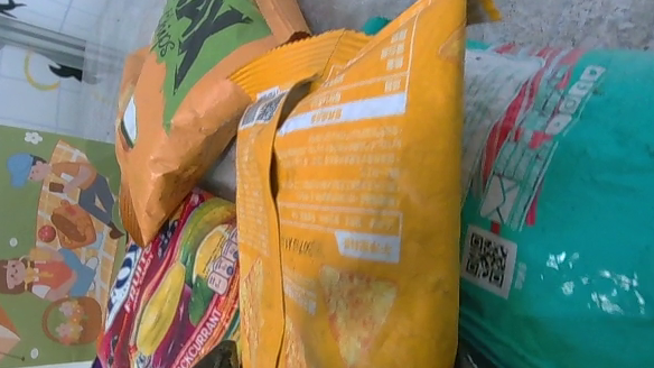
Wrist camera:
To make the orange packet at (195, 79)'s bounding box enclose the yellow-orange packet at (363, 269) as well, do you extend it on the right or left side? right
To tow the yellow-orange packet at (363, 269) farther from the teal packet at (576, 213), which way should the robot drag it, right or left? left
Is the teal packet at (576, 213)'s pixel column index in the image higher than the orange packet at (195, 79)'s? yes
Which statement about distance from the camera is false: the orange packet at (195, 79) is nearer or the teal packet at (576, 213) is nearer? the orange packet is nearer
